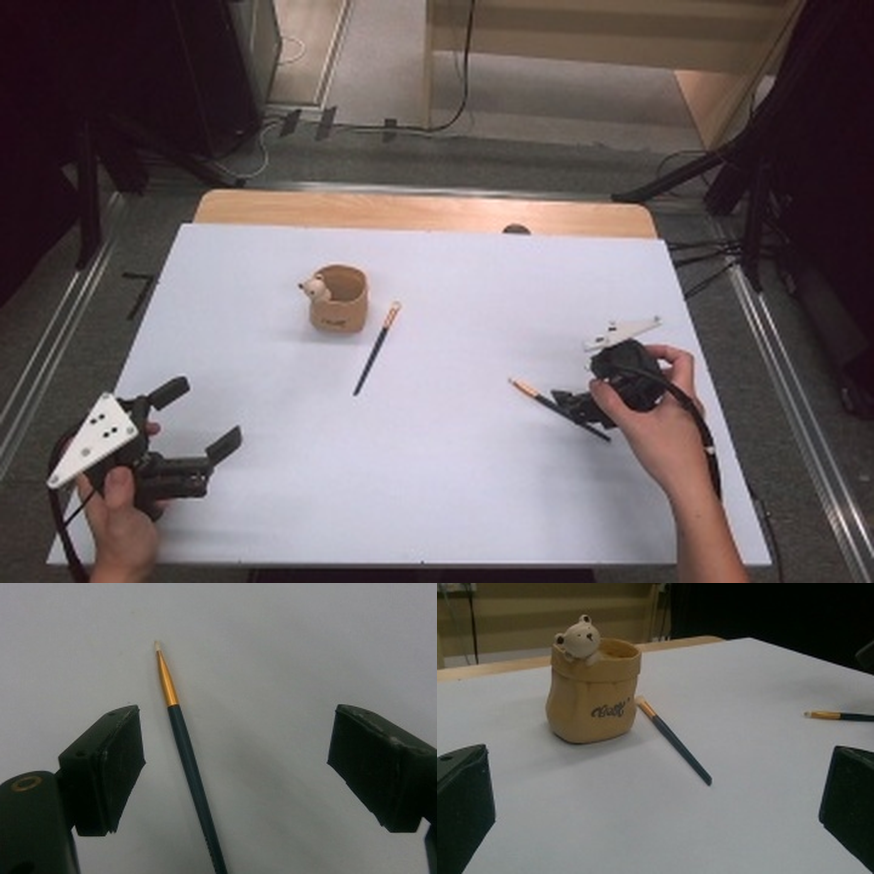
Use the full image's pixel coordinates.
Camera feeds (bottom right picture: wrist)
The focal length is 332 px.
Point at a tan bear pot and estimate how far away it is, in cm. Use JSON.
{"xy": [593, 690], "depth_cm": 26.8}
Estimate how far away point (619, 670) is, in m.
0.269
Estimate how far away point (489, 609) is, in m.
1.446
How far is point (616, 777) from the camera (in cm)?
25.9
